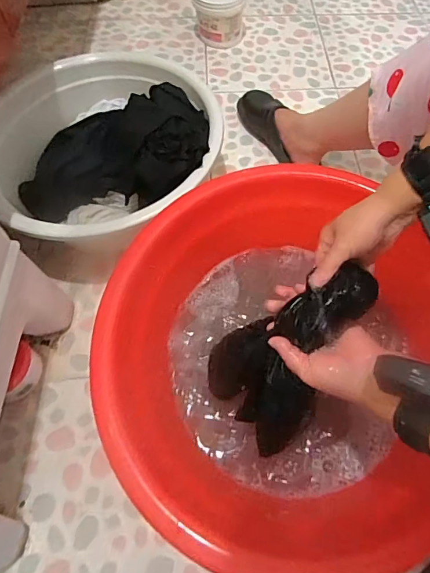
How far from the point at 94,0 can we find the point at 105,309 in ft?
3.103

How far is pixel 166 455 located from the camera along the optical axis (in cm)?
51.6

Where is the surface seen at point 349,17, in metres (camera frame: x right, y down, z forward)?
(0.366, -0.738, 0.968)

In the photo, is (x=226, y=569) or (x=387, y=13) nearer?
(x=226, y=569)

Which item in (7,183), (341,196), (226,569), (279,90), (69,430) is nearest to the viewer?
(226,569)

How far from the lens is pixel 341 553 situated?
1.413ft

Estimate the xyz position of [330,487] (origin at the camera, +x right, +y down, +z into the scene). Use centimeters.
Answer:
(15.7, 24.6, 56.7)

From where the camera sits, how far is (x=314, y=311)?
1.426 feet

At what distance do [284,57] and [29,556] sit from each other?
1.010 meters

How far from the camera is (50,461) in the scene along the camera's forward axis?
2.133 ft

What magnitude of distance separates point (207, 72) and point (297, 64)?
218mm

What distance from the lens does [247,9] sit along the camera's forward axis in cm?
100.2

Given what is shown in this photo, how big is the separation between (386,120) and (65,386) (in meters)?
0.607

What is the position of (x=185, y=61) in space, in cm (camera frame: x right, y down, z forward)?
(-6.7, -56.0, 95.1)

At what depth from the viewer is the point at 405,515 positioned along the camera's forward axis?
1.471 ft

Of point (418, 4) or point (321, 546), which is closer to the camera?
point (321, 546)

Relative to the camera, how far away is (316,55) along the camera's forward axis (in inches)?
36.15

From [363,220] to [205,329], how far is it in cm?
30.2

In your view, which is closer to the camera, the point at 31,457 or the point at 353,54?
the point at 31,457

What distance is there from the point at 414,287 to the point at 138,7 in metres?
1.022

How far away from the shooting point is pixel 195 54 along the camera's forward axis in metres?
0.946

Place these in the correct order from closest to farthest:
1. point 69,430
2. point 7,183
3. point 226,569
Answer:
1. point 226,569
2. point 69,430
3. point 7,183

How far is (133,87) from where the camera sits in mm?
768
